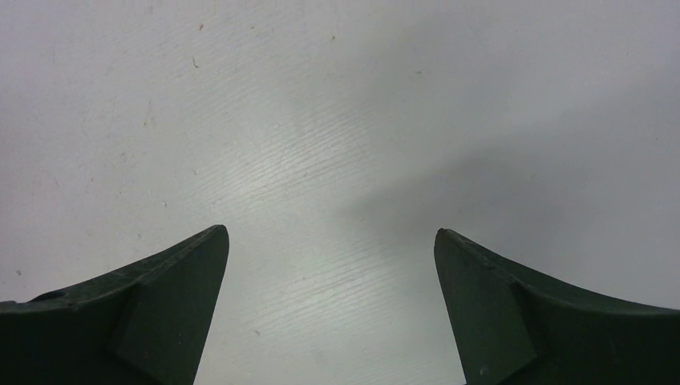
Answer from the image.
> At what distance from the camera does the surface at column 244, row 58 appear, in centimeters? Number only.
26.5
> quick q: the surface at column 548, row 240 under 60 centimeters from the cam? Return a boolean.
true
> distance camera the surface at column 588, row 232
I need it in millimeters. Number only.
239
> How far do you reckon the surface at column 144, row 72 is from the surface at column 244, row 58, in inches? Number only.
3.4
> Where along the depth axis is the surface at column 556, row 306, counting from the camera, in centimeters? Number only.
6.8
